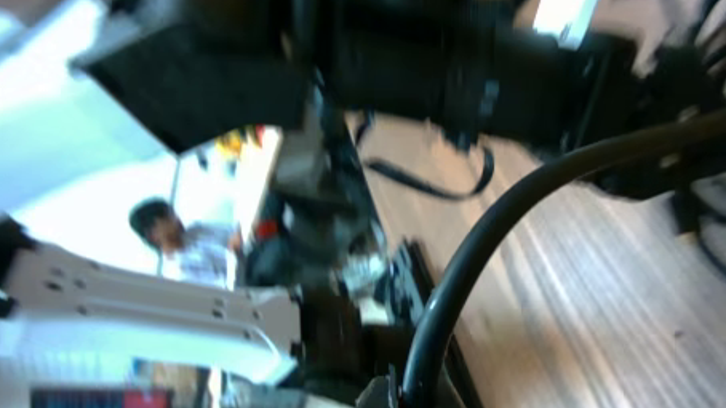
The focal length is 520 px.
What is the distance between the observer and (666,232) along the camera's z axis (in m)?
0.30

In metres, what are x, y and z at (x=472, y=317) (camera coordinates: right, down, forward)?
(0.103, 0.106, 0.477)

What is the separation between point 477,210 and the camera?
49.6 cm

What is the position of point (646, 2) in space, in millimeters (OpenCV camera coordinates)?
(195, -139, 338)

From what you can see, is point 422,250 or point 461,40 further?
point 422,250

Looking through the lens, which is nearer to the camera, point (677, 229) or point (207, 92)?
point (207, 92)

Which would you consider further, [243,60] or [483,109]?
[483,109]

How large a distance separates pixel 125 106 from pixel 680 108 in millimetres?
218

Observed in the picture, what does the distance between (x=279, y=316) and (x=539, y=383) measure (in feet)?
0.69

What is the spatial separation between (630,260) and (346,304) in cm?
24.6

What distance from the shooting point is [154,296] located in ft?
1.24

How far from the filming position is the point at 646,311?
301 millimetres

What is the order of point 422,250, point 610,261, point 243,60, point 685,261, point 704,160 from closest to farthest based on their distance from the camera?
point 243,60 → point 704,160 → point 685,261 → point 610,261 → point 422,250

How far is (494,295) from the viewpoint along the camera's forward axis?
44.9 cm

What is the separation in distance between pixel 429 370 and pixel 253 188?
7.381 feet

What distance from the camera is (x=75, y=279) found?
0.36 metres

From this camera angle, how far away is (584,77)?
20.7cm

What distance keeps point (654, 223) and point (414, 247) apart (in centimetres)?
30.9

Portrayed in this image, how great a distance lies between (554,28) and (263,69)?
132 millimetres

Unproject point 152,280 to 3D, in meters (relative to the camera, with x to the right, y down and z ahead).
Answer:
(-0.150, 0.056, 0.389)

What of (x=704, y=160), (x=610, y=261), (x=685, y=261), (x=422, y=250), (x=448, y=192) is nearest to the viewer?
(x=704, y=160)

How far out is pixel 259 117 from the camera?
0.691 ft

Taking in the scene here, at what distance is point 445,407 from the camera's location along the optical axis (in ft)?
0.25
